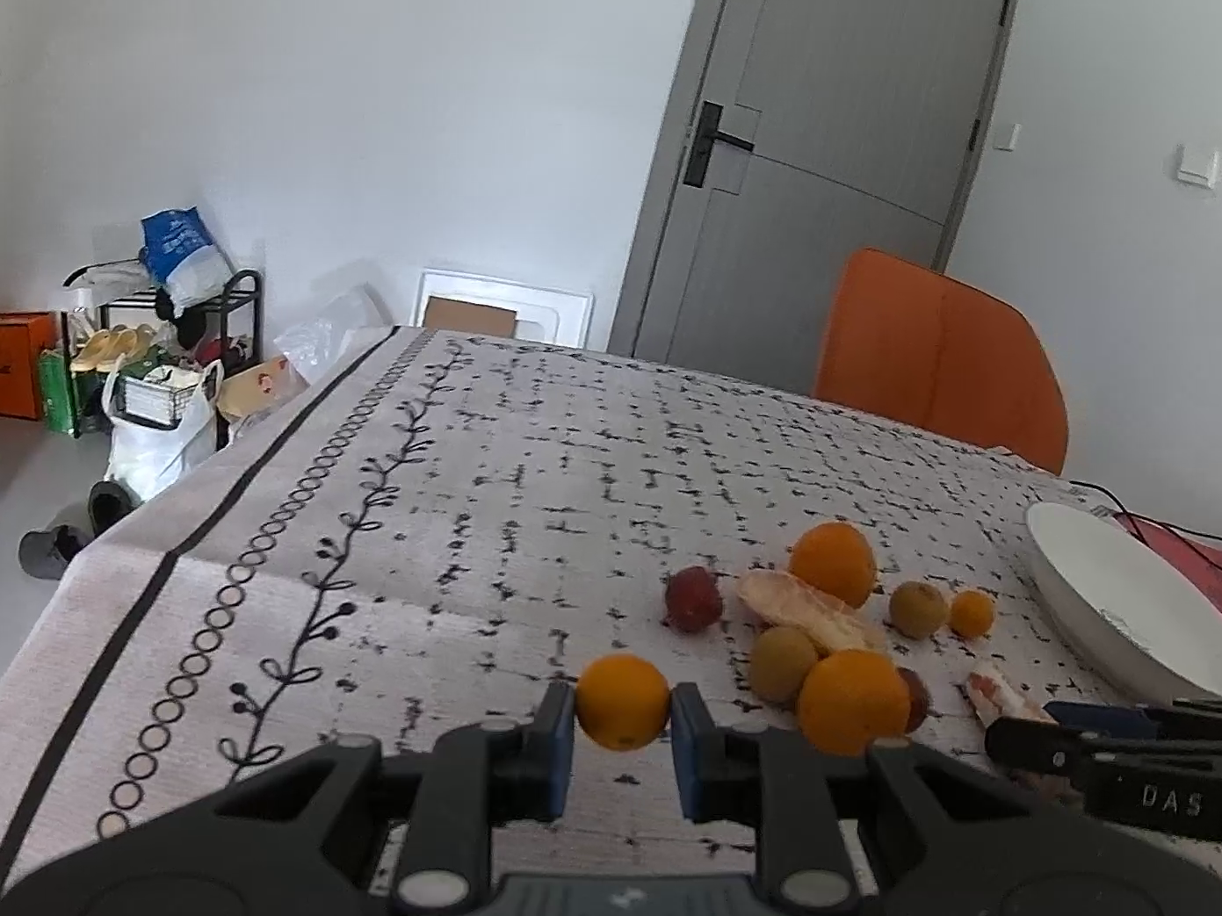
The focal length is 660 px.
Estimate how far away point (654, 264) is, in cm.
163.0
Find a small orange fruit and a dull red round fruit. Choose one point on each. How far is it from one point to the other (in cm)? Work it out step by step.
Small orange fruit: at (854, 700), depth ~ 19.8 cm
Dull red round fruit: at (693, 596), depth ~ 24.8 cm
Gap across the image ~ 5.7 cm
Depth gap = 24.8 - 19.8 = 5.0 cm
Total distance = sqrt(gap across the image**2 + depth gap**2) = sqrt(5.7**2 + 5.0**2) = 7.6 cm
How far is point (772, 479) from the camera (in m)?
0.39
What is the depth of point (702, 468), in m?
0.39
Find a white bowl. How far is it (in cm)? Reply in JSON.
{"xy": [1127, 613], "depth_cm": 36.0}
